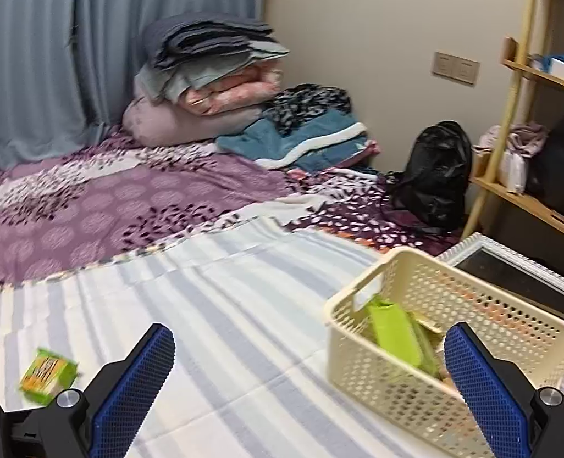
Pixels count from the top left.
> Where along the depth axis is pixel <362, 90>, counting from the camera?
1.297 m.
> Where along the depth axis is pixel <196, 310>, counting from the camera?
0.472 m.
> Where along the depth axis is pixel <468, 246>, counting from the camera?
0.685 m.
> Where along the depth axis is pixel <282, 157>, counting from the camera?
1.239 m.
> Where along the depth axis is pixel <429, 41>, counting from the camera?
0.996 m.
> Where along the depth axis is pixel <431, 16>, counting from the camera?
0.955 m.
